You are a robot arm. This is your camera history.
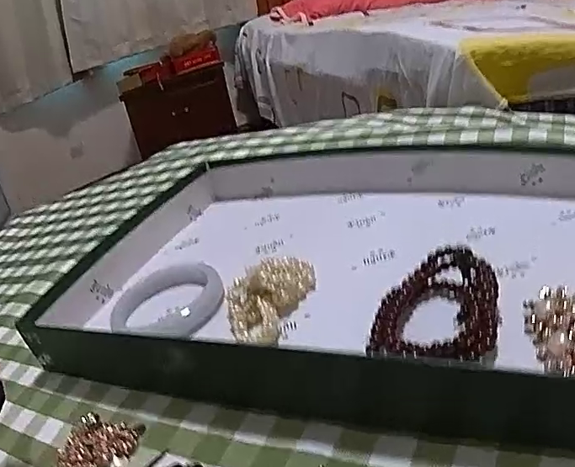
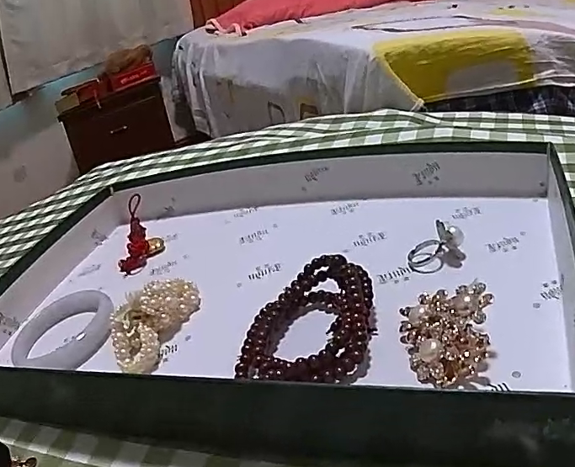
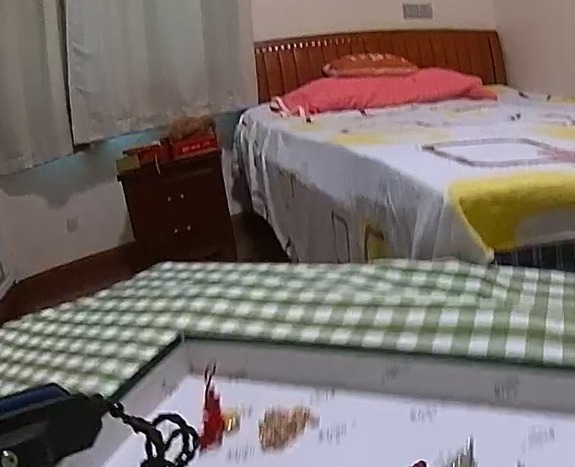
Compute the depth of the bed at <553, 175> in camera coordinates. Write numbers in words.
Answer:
Sixty-one centimetres
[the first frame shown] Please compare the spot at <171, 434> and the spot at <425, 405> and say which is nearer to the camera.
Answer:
The spot at <425, 405>
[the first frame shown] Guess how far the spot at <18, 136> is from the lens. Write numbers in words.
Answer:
Two hundred thirty-eight centimetres
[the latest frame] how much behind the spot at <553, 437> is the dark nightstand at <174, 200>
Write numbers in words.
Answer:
One hundred ninety-nine centimetres
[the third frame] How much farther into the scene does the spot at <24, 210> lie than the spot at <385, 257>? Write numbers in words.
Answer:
One hundred sixty-seven centimetres
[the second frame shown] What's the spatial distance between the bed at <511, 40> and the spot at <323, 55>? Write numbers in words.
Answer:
Twenty-five centimetres
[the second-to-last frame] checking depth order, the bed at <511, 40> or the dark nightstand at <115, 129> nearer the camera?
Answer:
The bed
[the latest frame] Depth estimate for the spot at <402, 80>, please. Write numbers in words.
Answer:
Two hundred twenty-one centimetres
